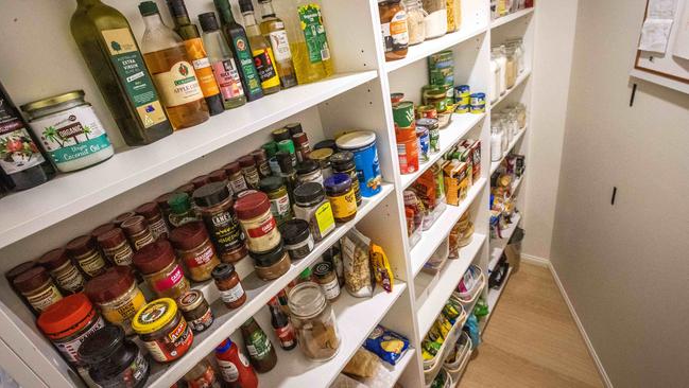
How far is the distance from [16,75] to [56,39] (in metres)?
0.09

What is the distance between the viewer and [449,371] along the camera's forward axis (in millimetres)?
1682

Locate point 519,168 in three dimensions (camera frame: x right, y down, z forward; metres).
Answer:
(1.17, -0.17, 2.23)

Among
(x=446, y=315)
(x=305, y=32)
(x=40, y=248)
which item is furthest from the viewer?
(x=446, y=315)

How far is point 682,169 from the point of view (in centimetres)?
108

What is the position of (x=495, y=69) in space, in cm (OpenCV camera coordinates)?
(70, -58, 154)

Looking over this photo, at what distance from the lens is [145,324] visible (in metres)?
0.53

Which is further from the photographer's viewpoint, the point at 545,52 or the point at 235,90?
the point at 545,52

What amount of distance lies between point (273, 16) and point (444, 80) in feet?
2.93

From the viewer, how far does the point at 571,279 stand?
2.10m

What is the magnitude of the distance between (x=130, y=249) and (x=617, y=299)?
1941 mm

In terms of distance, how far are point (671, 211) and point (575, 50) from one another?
1.07 m

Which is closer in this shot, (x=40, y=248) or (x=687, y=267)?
(x=40, y=248)

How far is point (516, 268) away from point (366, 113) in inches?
86.3

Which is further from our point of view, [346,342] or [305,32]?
[346,342]

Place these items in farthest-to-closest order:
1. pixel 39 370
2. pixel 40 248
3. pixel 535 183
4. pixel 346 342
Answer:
pixel 535 183, pixel 346 342, pixel 40 248, pixel 39 370

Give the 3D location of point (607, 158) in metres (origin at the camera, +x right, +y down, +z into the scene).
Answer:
(1.21, -0.16, 1.54)

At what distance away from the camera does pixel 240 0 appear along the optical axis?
2.30ft

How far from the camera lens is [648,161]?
1245 millimetres

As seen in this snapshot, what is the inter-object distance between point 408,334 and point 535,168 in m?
1.66

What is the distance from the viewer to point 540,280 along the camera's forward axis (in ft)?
7.97

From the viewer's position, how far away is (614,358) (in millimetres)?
1625

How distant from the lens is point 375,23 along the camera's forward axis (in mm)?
786
